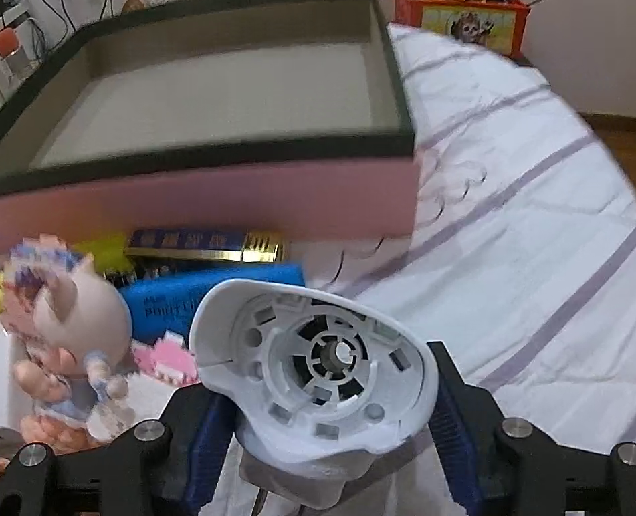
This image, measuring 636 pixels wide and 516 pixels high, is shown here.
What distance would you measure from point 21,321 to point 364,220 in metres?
0.173

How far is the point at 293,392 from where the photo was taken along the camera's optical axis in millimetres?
100

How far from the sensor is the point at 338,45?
1.062 feet

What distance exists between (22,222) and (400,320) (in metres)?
0.205

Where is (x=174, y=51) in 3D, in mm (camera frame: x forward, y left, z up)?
(334, 136, 192)

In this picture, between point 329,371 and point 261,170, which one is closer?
point 329,371

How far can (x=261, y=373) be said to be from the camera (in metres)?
0.101

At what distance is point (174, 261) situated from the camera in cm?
18.4

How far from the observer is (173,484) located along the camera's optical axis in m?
0.066

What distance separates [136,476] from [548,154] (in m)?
0.260

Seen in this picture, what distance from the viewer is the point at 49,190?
170mm

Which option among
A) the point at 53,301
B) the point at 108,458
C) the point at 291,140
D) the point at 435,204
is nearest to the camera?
the point at 108,458

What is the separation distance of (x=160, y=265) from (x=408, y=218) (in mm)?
117

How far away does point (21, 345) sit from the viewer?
16.0 cm

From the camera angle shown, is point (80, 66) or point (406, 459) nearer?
point (406, 459)

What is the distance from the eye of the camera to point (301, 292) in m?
0.096

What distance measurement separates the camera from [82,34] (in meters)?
0.314

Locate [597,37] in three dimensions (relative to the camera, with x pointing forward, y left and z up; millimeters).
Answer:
(1027, -959, 759)

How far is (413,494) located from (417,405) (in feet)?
0.214

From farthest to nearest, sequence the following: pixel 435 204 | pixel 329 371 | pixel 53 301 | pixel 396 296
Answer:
pixel 435 204, pixel 396 296, pixel 53 301, pixel 329 371

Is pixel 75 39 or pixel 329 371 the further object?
pixel 75 39

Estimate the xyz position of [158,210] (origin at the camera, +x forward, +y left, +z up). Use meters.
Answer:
(0.179, 0.073, 0.021)

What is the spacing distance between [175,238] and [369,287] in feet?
0.305
